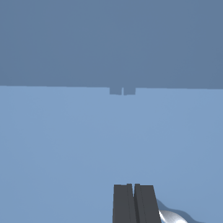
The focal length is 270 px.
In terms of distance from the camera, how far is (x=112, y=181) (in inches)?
6.60

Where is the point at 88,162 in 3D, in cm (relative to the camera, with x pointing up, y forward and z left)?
(-3.1, 16.1, 1.4)

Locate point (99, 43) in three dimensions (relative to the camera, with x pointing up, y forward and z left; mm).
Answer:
(33, 130, 6)

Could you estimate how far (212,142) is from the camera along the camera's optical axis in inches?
6.17

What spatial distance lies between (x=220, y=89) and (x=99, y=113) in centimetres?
6.6

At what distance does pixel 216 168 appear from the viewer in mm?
165

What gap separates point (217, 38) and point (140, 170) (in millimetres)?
87

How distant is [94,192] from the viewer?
172mm

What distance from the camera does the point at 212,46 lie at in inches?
5.18

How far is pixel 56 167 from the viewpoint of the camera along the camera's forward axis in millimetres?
162

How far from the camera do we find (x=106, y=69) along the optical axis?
135mm

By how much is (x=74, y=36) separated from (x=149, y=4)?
0.04m

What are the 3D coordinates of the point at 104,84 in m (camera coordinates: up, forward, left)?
(0.014, 0.139, 0.003)

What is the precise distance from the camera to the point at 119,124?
150mm

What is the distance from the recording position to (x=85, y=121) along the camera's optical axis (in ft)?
0.49
